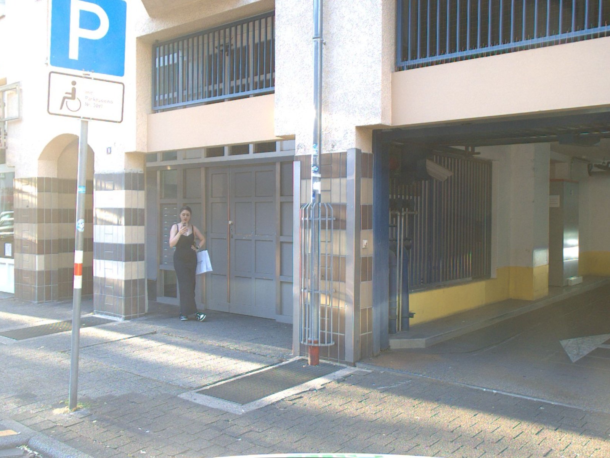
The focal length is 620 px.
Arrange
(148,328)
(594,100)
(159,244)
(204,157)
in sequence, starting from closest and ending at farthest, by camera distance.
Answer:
(594,100) → (148,328) → (204,157) → (159,244)

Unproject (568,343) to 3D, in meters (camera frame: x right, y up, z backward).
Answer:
(3.04, -1.26, -7.13)

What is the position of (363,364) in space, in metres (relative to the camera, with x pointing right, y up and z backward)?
(0.58, -1.28, -6.13)

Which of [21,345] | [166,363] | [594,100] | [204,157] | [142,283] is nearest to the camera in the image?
[594,100]

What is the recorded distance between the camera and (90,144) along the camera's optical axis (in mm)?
9206

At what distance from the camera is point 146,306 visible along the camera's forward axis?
30.3 feet

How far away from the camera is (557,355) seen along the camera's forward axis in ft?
21.4

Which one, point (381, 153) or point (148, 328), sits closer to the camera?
point (381, 153)

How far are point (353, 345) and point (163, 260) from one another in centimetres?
525

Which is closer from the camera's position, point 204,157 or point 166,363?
point 166,363

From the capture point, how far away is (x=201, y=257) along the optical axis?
8.93 meters

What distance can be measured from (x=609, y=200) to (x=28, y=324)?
11.5 m

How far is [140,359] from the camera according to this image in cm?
660

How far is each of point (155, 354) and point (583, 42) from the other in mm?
5099

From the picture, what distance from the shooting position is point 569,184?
11.6 m

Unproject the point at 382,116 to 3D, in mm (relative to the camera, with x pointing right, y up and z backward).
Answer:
(750, 1038, -5951)

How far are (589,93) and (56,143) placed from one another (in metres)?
8.24

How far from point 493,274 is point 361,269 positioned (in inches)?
165

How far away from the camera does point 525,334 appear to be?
7604 mm

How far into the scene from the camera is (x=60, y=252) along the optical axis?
35.8 feet

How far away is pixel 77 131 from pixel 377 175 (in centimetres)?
535

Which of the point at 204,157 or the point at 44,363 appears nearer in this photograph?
the point at 44,363

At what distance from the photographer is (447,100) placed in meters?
5.69
